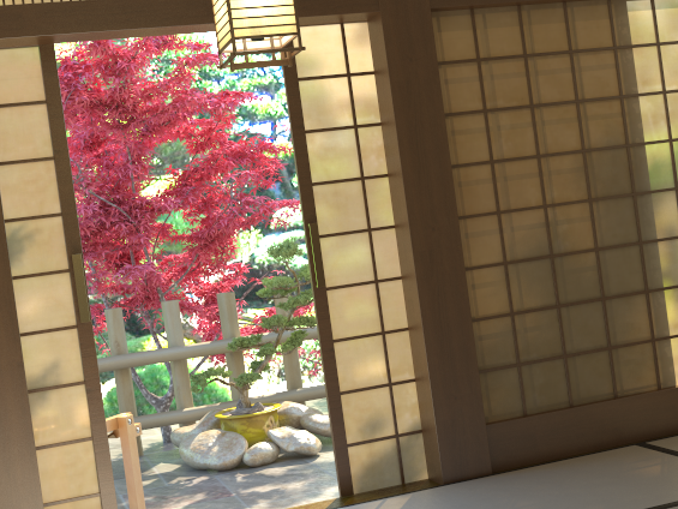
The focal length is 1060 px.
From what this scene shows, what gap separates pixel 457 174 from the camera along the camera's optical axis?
514 cm

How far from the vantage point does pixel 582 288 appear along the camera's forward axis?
533 centimetres

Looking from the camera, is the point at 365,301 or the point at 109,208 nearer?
the point at 365,301

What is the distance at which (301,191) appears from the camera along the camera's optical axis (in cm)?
501

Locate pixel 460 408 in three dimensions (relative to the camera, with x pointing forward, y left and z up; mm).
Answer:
(5018, -570, -725)

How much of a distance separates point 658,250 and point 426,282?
133 cm

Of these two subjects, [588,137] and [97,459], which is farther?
[588,137]

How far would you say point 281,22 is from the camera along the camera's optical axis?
3298 mm

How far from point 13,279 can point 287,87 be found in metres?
1.52

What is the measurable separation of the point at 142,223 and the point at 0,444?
131 inches

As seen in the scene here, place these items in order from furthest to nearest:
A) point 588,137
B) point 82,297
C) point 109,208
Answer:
point 109,208 → point 588,137 → point 82,297

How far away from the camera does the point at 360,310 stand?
509cm

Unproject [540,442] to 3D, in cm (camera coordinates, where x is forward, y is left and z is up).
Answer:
(519, -98, -91)

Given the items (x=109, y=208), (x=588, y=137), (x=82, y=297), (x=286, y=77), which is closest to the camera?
(x=82, y=297)

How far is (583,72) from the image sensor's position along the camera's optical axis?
536 centimetres

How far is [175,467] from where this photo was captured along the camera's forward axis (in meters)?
6.73

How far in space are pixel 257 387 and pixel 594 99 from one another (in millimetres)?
6654

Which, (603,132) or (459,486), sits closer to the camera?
(459,486)

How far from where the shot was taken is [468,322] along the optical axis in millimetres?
5039

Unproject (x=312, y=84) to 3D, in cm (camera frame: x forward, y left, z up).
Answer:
(504, 13, 81)

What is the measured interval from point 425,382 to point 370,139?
1187 mm

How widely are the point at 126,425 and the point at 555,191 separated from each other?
8.17ft

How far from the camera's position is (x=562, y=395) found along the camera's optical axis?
5286 mm
